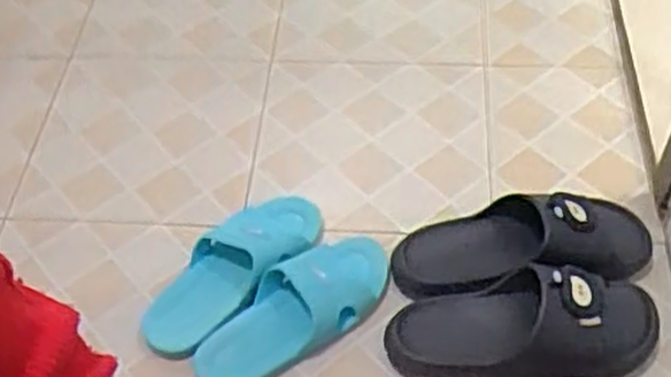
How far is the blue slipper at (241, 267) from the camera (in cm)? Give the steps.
Edge pixels: (146, 344), (309, 201)
Real size across the view ~ 24.6 cm
Size in pixels = sqrt((309 - 146)**2 + (344 - 201)**2) = 217 px
Focal length ~ 830 px
Depth = focal length * real size / size in pixels = 830 * 24.6 / 217 = 94.1 cm
